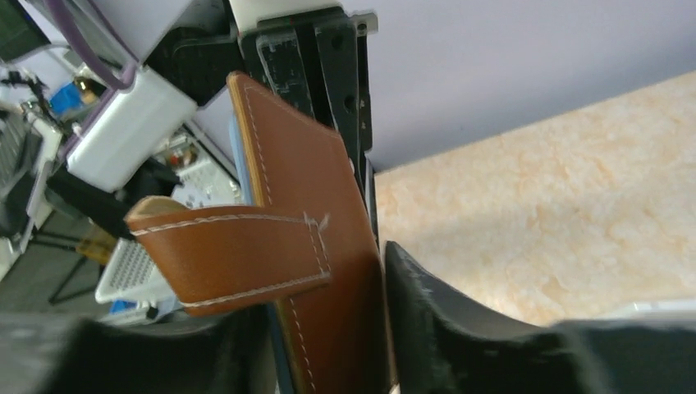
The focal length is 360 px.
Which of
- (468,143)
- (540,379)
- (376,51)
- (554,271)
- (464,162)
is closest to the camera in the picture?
(540,379)

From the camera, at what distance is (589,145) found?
0.586 meters

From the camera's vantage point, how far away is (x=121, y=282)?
0.773 m

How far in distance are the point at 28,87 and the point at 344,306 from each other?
3852mm

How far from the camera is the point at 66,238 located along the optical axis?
295.9 centimetres

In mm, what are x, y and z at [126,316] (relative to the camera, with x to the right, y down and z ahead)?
(-492, 260, 781)

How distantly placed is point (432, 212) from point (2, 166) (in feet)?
2.383

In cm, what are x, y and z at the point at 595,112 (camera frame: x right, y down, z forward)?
(43.6, -15.3, 62.0)

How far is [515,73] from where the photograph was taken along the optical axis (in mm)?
650

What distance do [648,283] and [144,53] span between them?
840 mm

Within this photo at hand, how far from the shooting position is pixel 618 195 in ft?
1.683

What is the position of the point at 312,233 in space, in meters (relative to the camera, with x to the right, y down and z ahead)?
(-0.010, 0.009, 0.097)

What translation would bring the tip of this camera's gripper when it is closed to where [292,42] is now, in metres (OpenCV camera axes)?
(-0.026, -0.104, 0.039)

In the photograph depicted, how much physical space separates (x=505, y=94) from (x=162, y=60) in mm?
608

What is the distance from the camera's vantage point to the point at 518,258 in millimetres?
522

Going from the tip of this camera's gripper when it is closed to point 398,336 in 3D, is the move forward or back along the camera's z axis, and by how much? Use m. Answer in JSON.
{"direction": "back", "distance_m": 0.048}

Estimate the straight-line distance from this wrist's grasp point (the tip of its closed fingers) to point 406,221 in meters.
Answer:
0.516

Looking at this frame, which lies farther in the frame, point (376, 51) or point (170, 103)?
point (376, 51)

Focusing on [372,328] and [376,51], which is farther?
[376,51]

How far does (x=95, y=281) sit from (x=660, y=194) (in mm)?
3085

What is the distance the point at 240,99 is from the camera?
0.091 metres

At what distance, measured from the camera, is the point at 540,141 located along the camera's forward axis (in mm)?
634

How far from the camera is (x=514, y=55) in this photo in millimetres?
625

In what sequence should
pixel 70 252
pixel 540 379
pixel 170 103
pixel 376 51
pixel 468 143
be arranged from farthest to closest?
1. pixel 70 252
2. pixel 468 143
3. pixel 376 51
4. pixel 170 103
5. pixel 540 379

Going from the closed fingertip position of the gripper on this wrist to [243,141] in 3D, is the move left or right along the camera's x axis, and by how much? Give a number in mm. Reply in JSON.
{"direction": "left", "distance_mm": 22}

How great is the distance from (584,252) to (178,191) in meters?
0.554

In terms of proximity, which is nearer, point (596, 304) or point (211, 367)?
point (211, 367)
